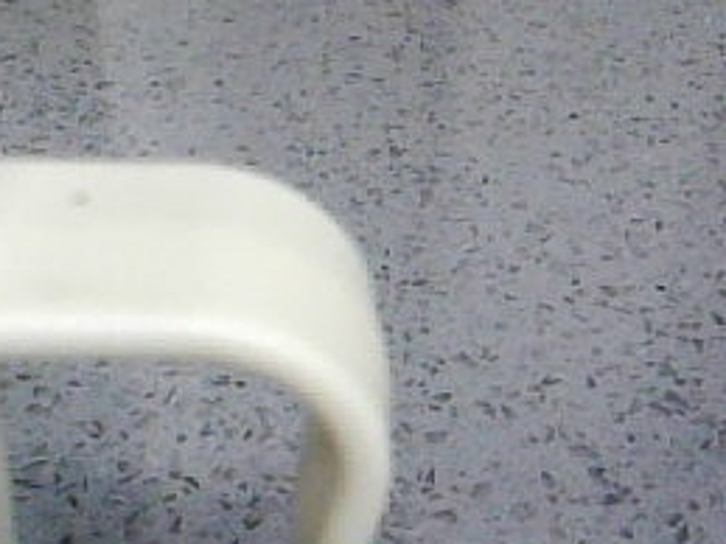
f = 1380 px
Say which is more distant from the camera: the surface at x=466, y=497 or the surface at x=393, y=102.
Answer: the surface at x=393, y=102
depth from camera for the surface at x=225, y=161
Answer: about 25.5 cm
Please estimate how far the surface at x=149, y=158 lies from the surface at x=393, y=102.
Answer: about 5.1 cm
Can you tell how far the surface at x=220, y=304 is from the camera?
Answer: about 7.7 cm
